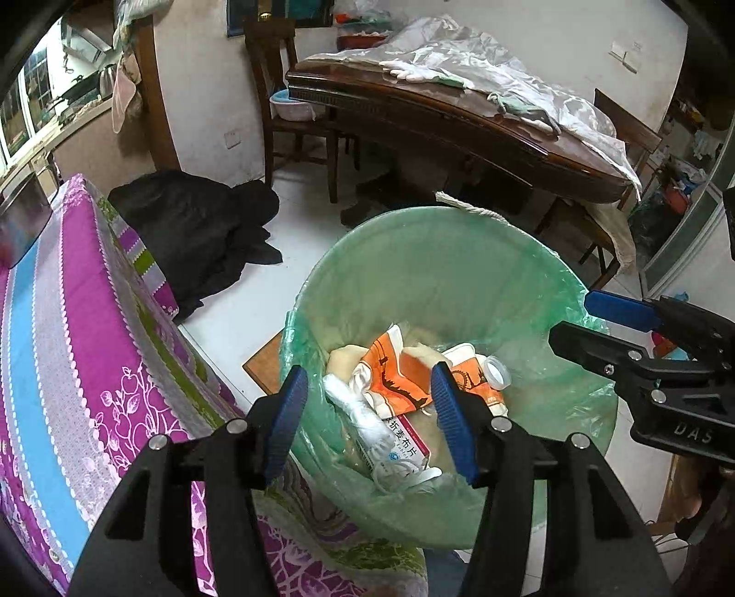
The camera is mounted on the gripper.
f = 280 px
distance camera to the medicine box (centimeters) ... 23
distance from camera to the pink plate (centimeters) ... no pink plate in view
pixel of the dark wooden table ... (437,124)
